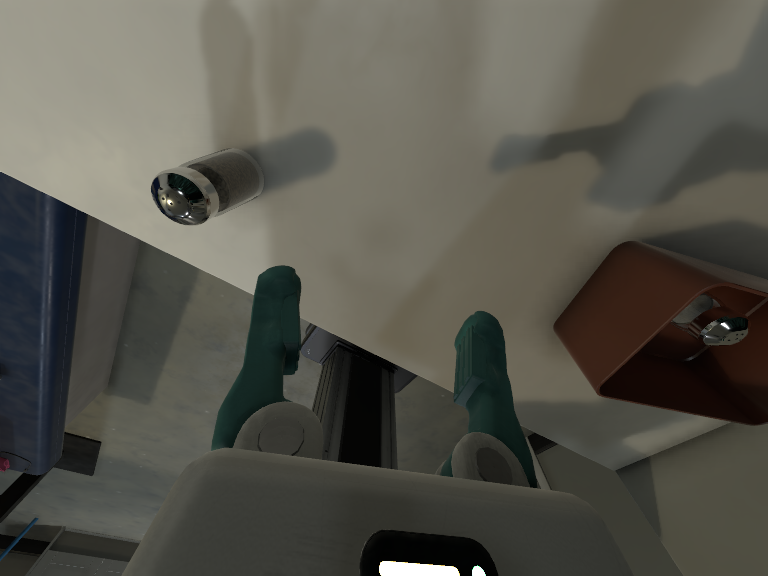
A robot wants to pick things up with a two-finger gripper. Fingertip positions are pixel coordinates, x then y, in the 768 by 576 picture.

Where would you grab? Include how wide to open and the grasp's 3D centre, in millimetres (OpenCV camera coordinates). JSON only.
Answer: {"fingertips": [[173, 146], [229, 228]], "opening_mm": 55, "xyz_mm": [-122, -66, 182]}

